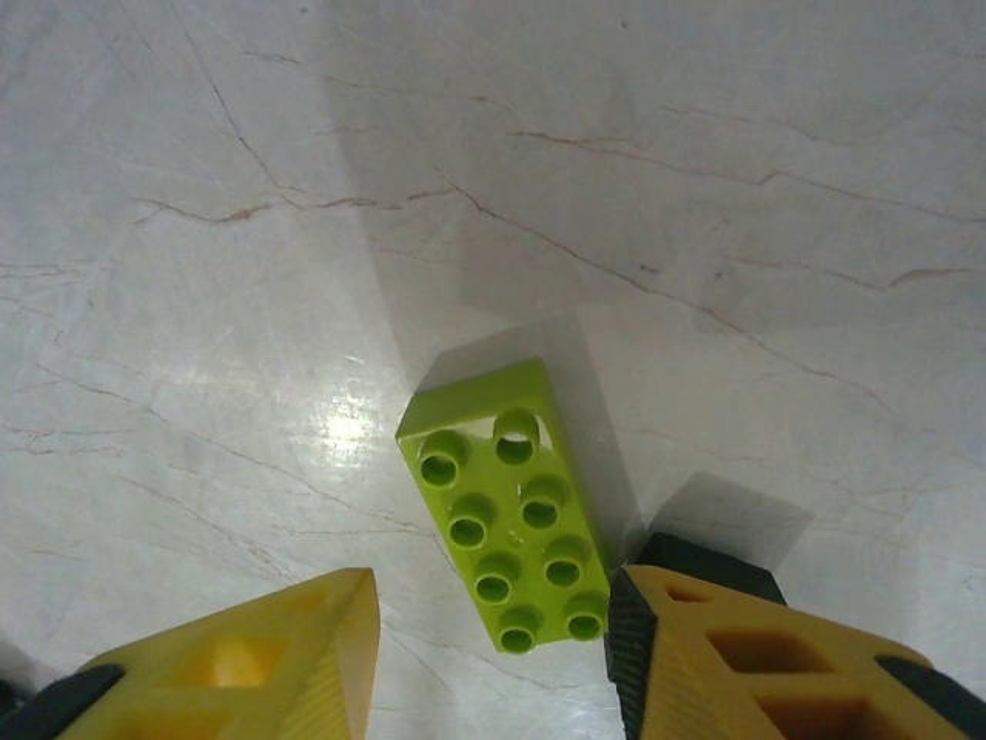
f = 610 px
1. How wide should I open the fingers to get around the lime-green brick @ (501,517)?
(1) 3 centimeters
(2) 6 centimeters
(1)
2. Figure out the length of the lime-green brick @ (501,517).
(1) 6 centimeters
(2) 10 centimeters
(1)
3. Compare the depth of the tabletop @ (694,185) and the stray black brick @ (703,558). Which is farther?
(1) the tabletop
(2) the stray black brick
(2)
